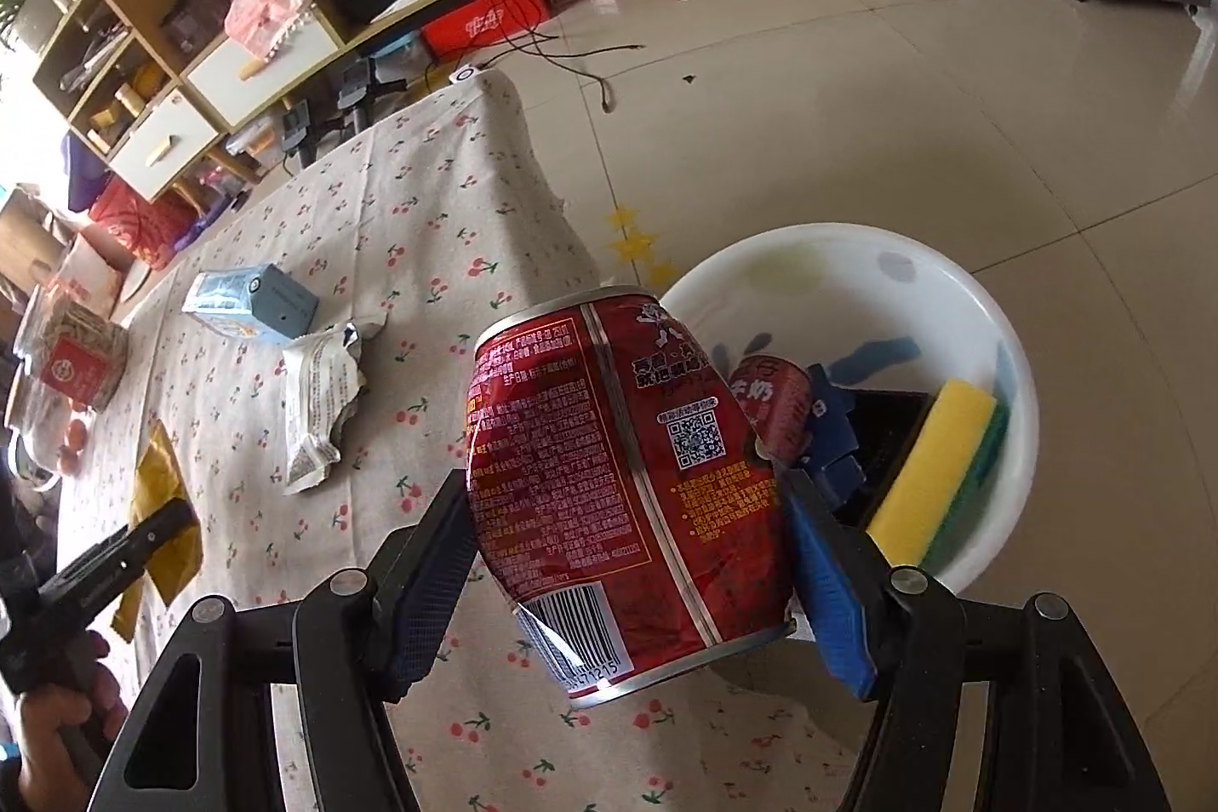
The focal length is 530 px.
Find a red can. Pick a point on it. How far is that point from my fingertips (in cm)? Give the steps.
Where the fingertips would meet: pixel (634, 488), depth ≈ 12.9 cm
Red can: pixel (624, 491), depth ≈ 9.5 cm
Ahead = object depth - fingertip depth = 9.5 - 12.9 = -3.4 cm
Right of the fingertips ≈ -0.2 cm
Down from the fingertips ≈ -0.9 cm
Total distance = √(ahead² + right² + down²) = √((-3.4)² + (-0.2)² + (-0.9)²) = 3.5 cm
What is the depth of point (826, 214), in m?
0.603
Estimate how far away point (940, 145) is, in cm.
60.6
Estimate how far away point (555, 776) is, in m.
0.153
